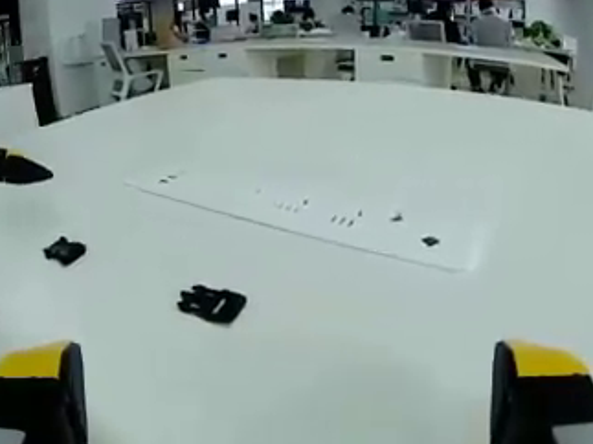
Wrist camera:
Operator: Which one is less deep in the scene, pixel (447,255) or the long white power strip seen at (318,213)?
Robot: pixel (447,255)
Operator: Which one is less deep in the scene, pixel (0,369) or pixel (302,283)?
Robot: pixel (0,369)
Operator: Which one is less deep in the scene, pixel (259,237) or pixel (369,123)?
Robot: pixel (259,237)
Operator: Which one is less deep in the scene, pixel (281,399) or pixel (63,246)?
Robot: pixel (281,399)
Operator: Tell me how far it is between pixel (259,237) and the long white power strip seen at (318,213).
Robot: 0.048m
